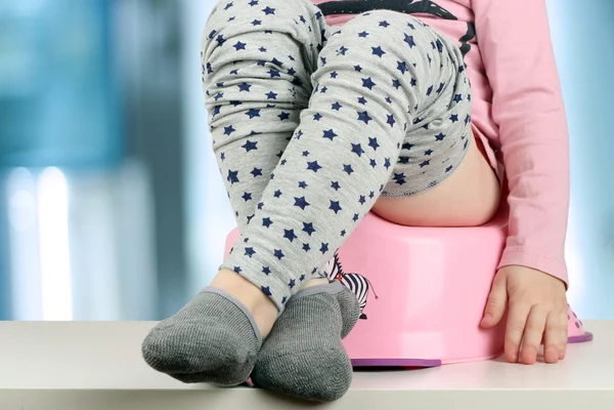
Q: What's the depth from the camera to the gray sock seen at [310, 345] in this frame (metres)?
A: ~1.11 m
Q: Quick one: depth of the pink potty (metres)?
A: ~1.36 m
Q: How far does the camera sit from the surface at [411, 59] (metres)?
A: ~1.19 m
